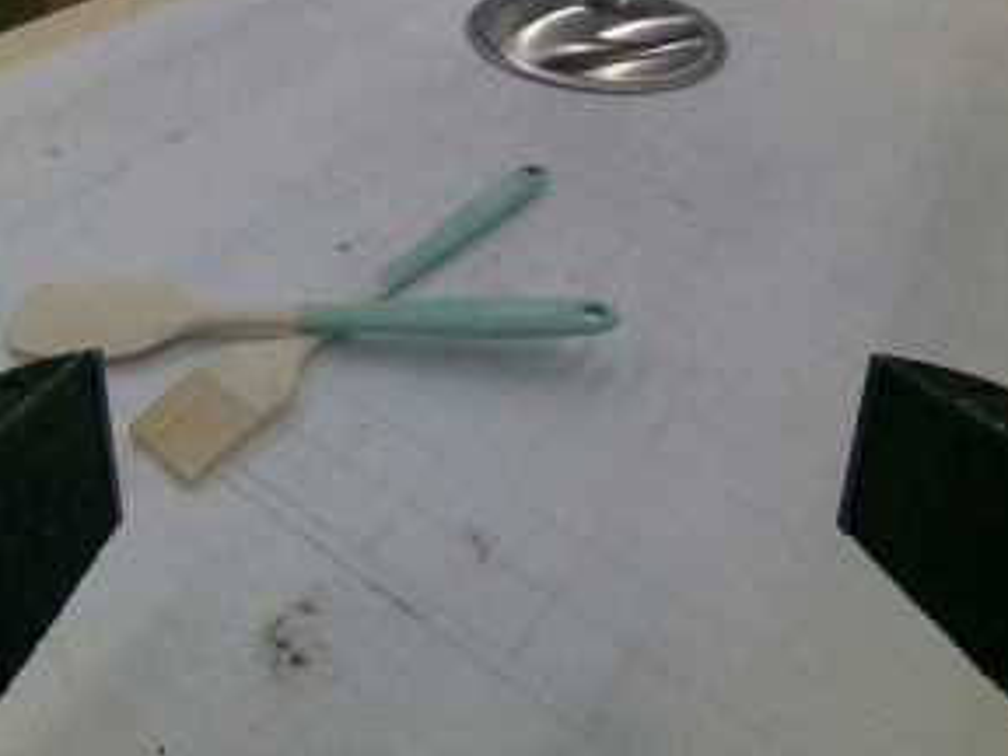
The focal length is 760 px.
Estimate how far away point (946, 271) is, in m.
0.29
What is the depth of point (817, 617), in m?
0.20
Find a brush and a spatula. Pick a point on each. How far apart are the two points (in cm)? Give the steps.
Brush: pixel (225, 400), depth ≈ 23.7 cm
Spatula: pixel (120, 316), depth ≈ 27.3 cm
Difference across the image ≈ 5.4 cm
Depth difference = 27.3 - 23.7 = 3.6 cm
Total distance = sqrt(difference across the image^2 + depth difference^2) = sqrt(5.4^2 + 3.6^2) = 6.5 cm
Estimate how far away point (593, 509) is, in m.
0.22
